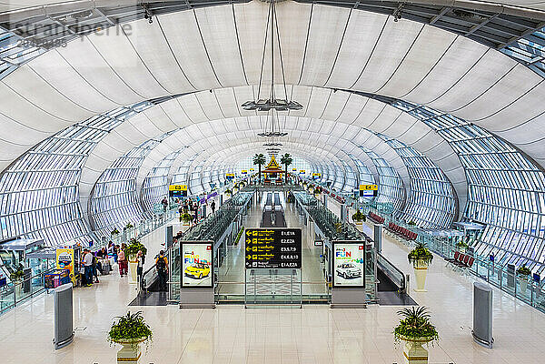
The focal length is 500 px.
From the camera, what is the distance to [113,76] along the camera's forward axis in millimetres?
28625

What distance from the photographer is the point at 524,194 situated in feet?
132

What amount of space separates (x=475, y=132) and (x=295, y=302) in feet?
96.6

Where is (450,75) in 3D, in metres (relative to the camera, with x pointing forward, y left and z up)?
(28.03, -9.97, 5.96)

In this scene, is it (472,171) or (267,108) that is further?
(472,171)

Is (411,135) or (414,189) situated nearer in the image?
(411,135)

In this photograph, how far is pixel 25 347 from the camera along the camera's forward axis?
1209 cm

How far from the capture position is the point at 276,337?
13.0 m

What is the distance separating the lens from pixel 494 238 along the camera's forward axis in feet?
143

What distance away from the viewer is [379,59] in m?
28.0

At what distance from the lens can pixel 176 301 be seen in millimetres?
16453

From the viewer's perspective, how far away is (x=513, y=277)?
56.3ft

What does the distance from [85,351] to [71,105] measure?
21.4 metres

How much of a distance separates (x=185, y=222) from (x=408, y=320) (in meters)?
28.2

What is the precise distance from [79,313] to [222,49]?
17101 millimetres

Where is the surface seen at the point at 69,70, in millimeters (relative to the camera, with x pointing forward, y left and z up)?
(26281, 10634, 5829)

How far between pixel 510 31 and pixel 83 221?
150 feet

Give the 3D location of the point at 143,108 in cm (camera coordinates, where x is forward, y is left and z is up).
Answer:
(4572, 1171, 666)

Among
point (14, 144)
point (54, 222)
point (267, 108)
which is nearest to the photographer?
point (267, 108)

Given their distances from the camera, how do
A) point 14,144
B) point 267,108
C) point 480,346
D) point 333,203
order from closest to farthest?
point 480,346 → point 267,108 → point 14,144 → point 333,203

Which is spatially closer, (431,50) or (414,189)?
(431,50)

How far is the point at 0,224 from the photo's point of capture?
38125mm

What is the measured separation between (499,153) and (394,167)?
30.7 meters
